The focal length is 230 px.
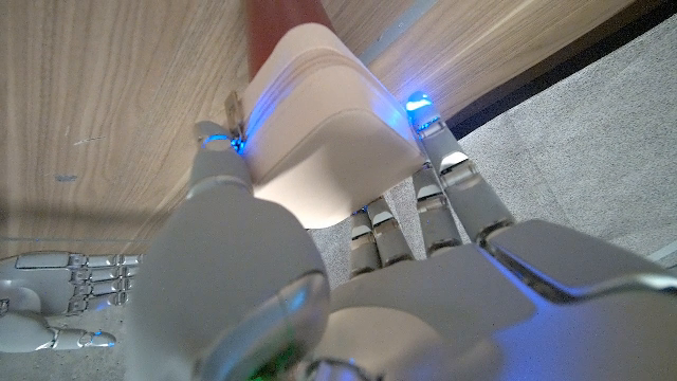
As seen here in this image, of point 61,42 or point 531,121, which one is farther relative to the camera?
point 531,121

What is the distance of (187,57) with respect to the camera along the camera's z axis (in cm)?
23.2

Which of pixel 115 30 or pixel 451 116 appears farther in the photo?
pixel 451 116

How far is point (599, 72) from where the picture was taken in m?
0.300

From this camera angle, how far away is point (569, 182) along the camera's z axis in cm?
30.5

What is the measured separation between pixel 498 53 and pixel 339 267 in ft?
1.446

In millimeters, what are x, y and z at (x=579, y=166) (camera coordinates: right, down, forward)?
(308, -42, 301)

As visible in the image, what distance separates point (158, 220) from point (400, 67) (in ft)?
1.826

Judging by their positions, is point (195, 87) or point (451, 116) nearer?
point (195, 87)

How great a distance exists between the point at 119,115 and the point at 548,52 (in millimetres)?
576

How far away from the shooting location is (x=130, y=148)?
12.50 inches

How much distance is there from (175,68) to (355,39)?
0.190 m

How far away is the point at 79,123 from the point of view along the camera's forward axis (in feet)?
0.879

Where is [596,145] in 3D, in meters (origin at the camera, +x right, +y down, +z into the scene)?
(0.322, -0.066, 0.295)

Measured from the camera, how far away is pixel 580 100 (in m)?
0.308

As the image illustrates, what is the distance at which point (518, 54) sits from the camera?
1.094 ft

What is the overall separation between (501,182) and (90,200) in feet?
2.192

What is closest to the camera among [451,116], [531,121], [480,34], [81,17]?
[81,17]

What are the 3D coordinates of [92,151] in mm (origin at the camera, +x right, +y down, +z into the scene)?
(-324, -61, 308)

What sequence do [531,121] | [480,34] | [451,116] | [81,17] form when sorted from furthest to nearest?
[451,116] > [531,121] > [480,34] > [81,17]

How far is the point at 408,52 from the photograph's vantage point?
0.286m

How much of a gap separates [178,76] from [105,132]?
0.430ft

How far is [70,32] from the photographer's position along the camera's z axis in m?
0.194
